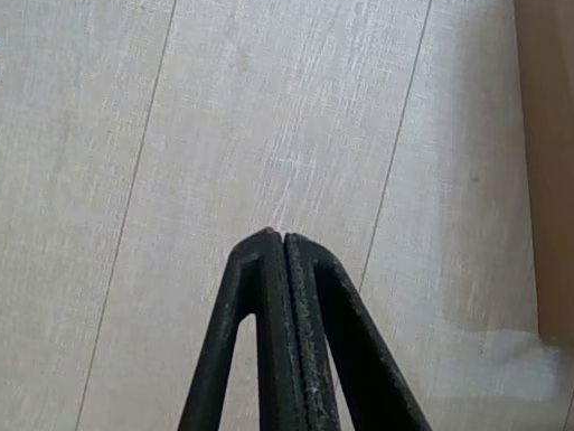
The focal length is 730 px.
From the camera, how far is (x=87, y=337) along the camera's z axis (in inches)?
19.64

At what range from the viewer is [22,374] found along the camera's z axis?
494 millimetres

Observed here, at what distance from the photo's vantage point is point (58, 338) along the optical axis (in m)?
0.50

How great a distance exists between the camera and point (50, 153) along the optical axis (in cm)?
49.9

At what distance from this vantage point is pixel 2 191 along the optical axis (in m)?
0.49
